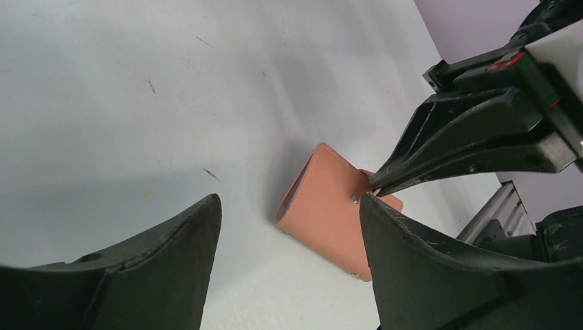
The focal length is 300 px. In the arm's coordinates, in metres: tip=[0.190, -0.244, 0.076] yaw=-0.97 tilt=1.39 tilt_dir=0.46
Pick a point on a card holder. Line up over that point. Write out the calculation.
Card holder: pixel (316, 216)
Where the gripper would land: (225, 228)
Gap right in the image ≈ 0.061 m
Gap up in the image ≈ 0.014 m
Image right, in the arm's axes = (cos(yaw), sin(yaw)) = (cos(-0.97), sin(-0.97)) = (0.565, -0.825)
Image up, in the arm's axes = (-sin(yaw), cos(yaw)) = (0.825, 0.565)
Move = gap right × image right + gap up × image up = 0.061 × (0.565, -0.825) + 0.014 × (0.825, 0.565) = (0.046, -0.042) m
New position = tip + move = (0.190, -0.244) + (0.046, -0.042) = (0.236, -0.286) m
Length of the move = √(0.046² + (-0.042)²) = 0.062 m
Lined up before the move (within 0.02 m)? 0.062 ≥ 0.02, so no
